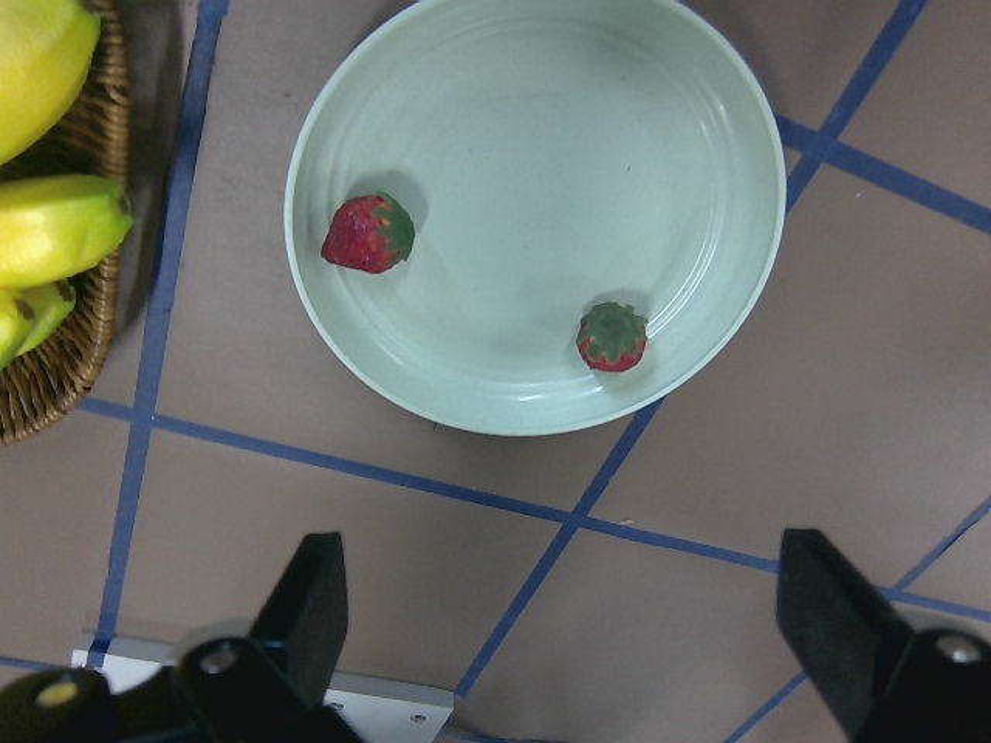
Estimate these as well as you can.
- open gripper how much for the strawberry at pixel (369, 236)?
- 31 mm
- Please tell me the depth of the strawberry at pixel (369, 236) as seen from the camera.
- 272 mm
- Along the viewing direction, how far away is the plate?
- 286 mm
